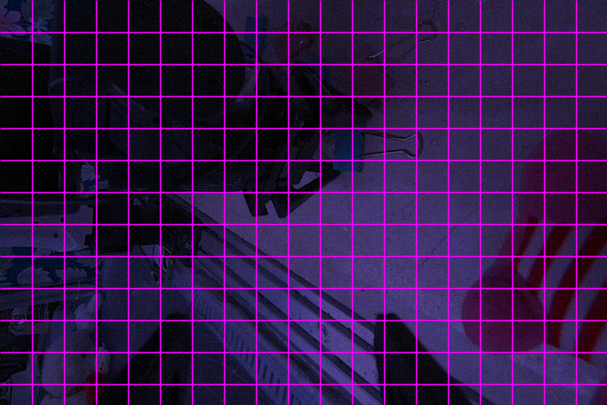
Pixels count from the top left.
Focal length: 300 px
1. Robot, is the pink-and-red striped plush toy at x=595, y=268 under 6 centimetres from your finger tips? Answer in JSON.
{"value": false}
